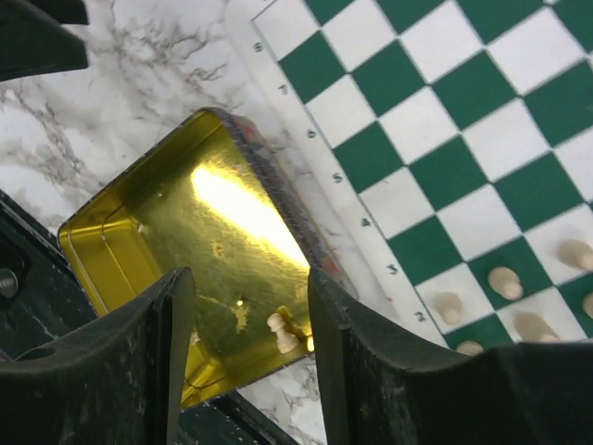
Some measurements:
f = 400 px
Q: Distance of pixel (x=495, y=274) from the lens? Report lengths in cm. Leave out the unit.
A: 26.2
Q: Say the depth of pixel (x=376, y=44). Report lengths in cm. Leave out the unit.
A: 26.9
Q: Could you tell me how far apart pixel (x=376, y=44) and pixel (x=148, y=100) really are? Report lengths in cm. Leave out the unit.
A: 18.2
Q: Okay, pixel (x=115, y=417) versus pixel (x=224, y=155): which one's closer to the camera?
A: pixel (x=115, y=417)
Q: How far is pixel (x=322, y=280) from where the picture was taken? Report lengths in cm. Leave out the unit.
A: 12.5
Q: Depth estimate for pixel (x=309, y=174), please. Report lengths in cm. Leave out the unit.
A: 29.2
